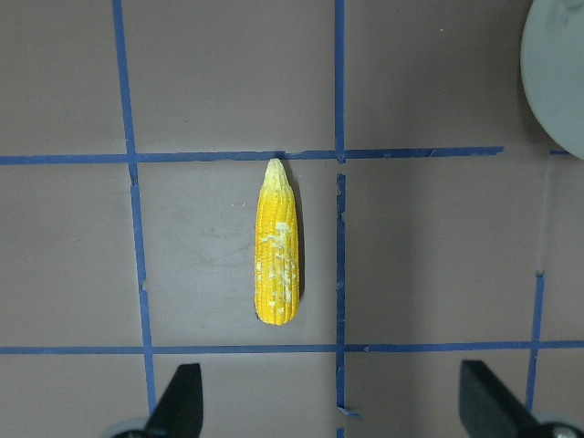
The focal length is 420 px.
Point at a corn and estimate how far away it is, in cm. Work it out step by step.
Position in the image: (276, 225)
Opposite edges: (276, 159), (276, 324)
Span in the image = 324 - 159 = 165 px
Physical span ≈ 18.6 cm
Distance from the camera = focal length · physical span / span in the image = 420 · 18.6 / 165 = 47.3 cm
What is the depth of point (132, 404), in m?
0.546
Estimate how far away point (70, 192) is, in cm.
49.3
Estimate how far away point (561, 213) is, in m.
0.489
